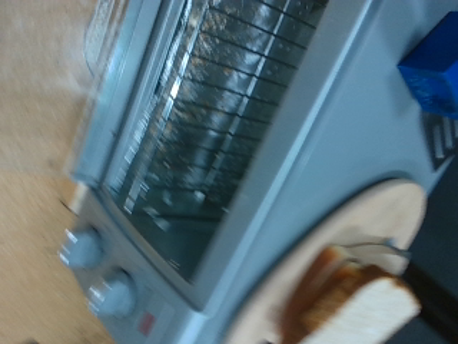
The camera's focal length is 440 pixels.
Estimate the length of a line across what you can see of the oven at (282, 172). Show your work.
True size ~ 32.3 cm
Edges: (72, 172), (441, 172)
Apparent size = 441 - 72 = 369 px
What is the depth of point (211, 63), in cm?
41.2
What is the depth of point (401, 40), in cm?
26.6
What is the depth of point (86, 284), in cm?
38.8
